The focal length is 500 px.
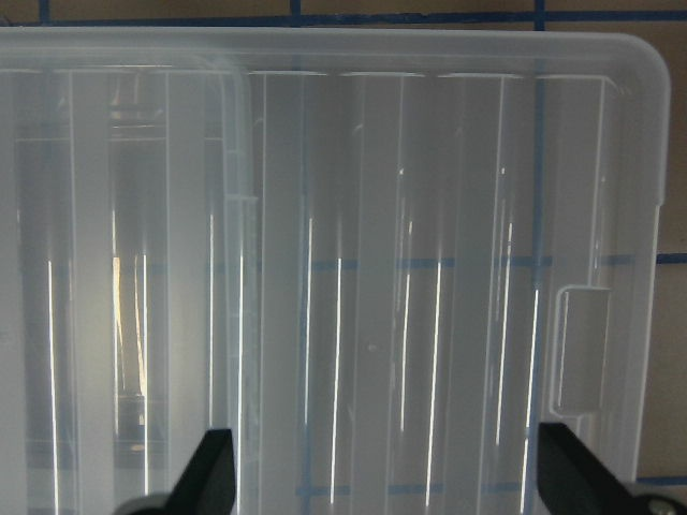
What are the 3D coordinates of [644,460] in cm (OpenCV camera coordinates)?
(31.6, 21.5, 52.5)

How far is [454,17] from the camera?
1.577 feet

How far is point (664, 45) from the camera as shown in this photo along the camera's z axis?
48.5 centimetres

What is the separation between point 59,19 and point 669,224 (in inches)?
25.02

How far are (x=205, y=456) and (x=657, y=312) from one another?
522 millimetres

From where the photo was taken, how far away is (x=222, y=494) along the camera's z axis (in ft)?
0.438

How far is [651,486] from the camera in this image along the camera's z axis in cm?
52.2

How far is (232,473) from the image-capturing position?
145mm

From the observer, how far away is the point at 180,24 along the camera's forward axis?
1.584 ft

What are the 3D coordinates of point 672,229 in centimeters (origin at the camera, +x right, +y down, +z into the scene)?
(32.9, -2.9, 50.1)

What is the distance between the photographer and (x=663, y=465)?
52.5 centimetres

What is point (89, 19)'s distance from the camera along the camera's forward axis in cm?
48.1

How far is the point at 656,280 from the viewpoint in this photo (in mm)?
507

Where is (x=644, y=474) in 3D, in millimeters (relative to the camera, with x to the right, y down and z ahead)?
(317, 231, 526)
